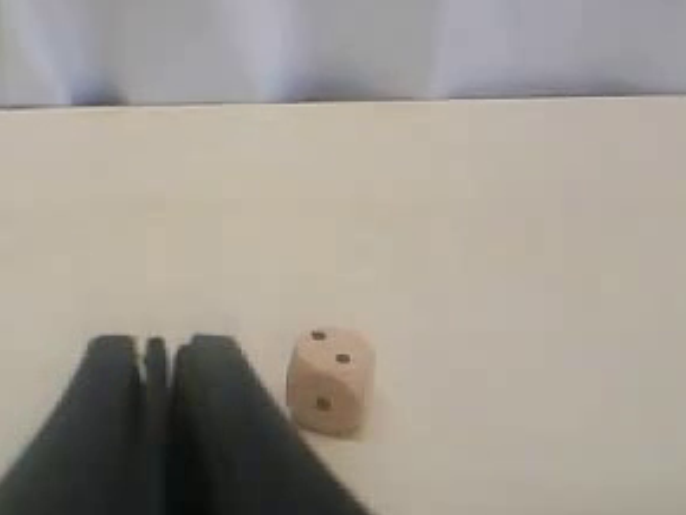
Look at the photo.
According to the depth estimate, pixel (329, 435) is 44.5 cm from the camera.
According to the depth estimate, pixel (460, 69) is 70.1 cm from the camera.
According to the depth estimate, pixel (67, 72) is 66.4 cm from the camera.
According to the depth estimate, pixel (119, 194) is 58.9 cm from the camera.
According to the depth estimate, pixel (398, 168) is 62.9 cm from the camera.
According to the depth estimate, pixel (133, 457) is 8.9 cm from the camera.
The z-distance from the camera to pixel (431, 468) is 43.5 cm.
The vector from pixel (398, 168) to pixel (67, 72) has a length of 20.3 cm.
